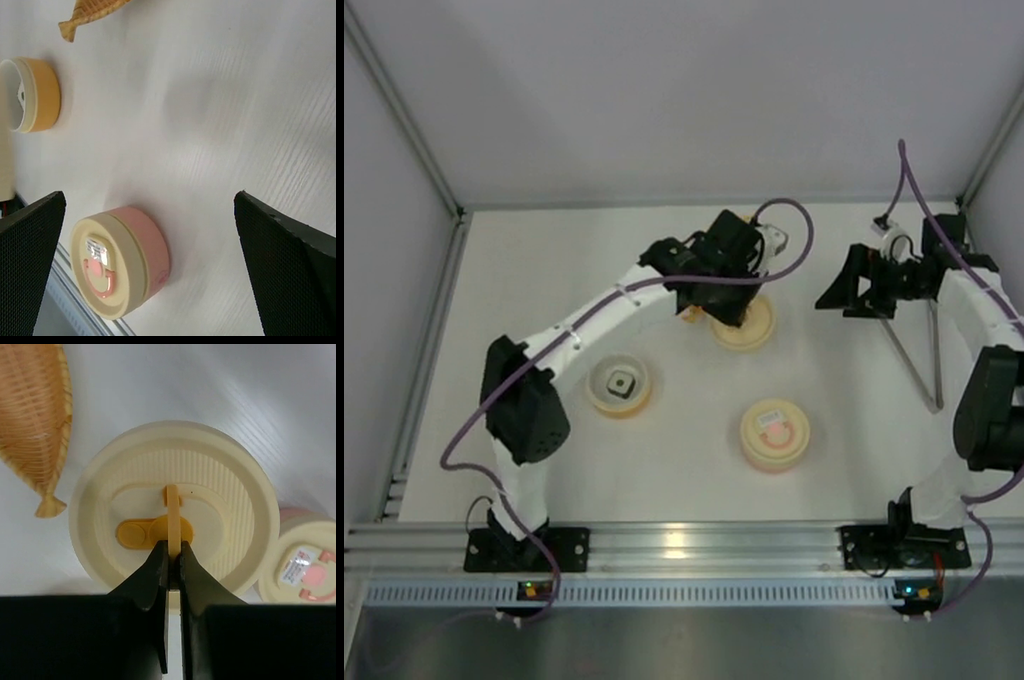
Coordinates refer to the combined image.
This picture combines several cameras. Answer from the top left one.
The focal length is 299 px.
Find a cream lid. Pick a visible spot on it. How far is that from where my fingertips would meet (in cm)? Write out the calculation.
Where the fingertips would meet: pixel (147, 196), depth ≈ 14.9 cm
Cream lid: pixel (121, 263), depth ≈ 30.7 cm
Forward = object depth − fingertip depth = 30.7 − 14.9 = 15.8 cm
Right of the fingertips ≈ -3.1 cm
Down from the fingertips ≈ 9.1 cm
Total distance = √(forward² + right² + down²) = √(15.8² + (-3.1)² + 9.1²) = 18.5 cm
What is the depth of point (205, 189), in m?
0.298
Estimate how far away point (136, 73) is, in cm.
34.0
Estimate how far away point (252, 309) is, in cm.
28.1
